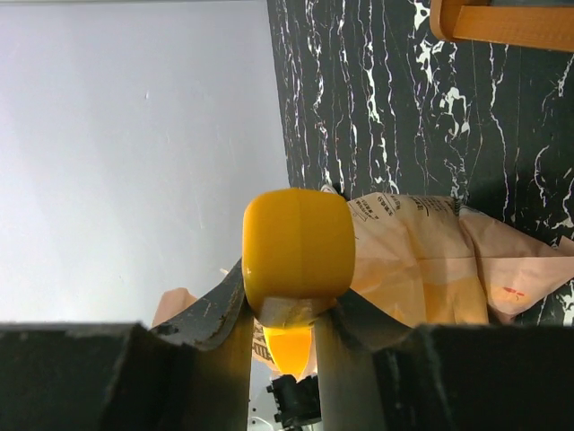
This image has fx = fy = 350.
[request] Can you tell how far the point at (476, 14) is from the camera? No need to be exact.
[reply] Around 23 centimetres.
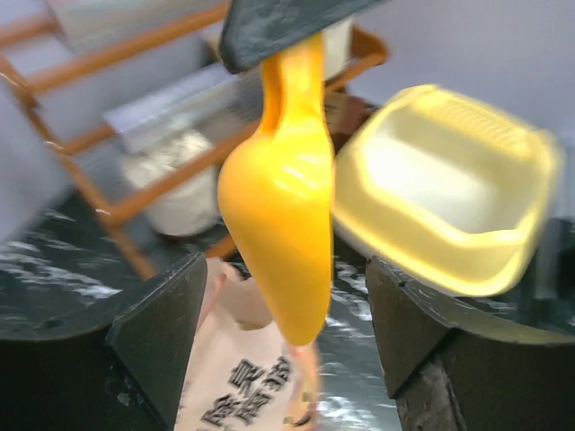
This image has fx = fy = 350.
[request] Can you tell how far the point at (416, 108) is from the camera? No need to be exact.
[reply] Around 61 centimetres.
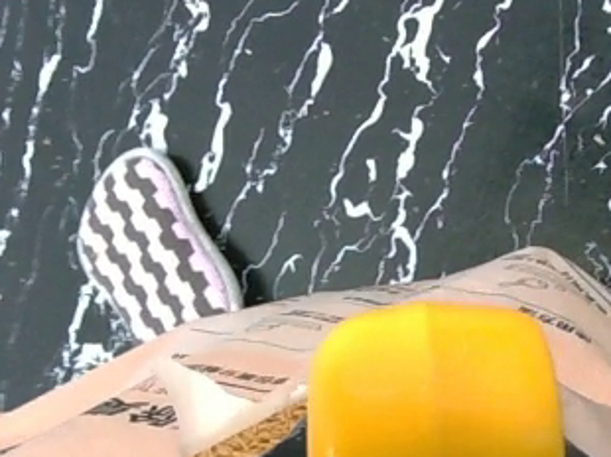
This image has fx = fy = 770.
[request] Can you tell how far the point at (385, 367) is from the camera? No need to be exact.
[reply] Around 8 centimetres.
